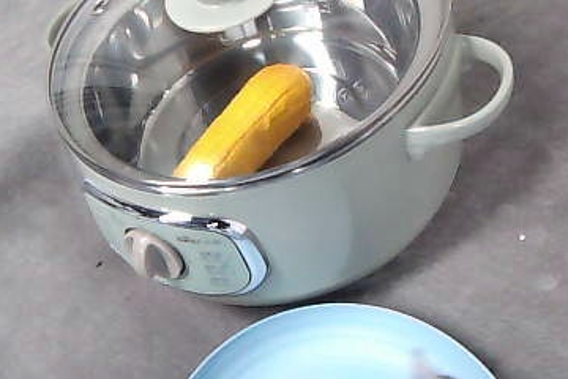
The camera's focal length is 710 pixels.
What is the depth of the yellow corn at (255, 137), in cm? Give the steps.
Real size ≈ 4.1 cm
Opposite edges: (224, 110), (273, 153)
Size in the image = √((273 − 224)² + (153 − 110)²) = 65 px
Depth = focal length × real size / size in the image = 710 × 4.1 / 65 = 44.8 cm
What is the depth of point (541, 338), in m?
0.407
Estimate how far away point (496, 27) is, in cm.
54.8
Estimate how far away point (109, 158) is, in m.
0.398
